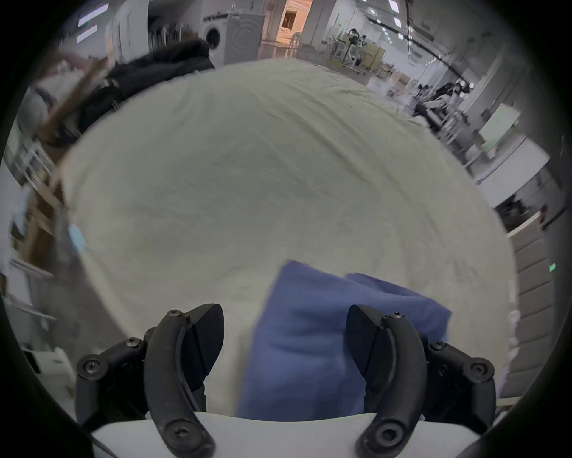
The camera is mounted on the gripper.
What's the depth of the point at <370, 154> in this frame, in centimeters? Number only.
28.8
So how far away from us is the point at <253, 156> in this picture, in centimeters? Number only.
22.7
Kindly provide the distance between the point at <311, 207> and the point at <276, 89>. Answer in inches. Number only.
14.8
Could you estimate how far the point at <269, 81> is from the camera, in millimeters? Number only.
369
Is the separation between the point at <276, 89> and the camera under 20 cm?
no
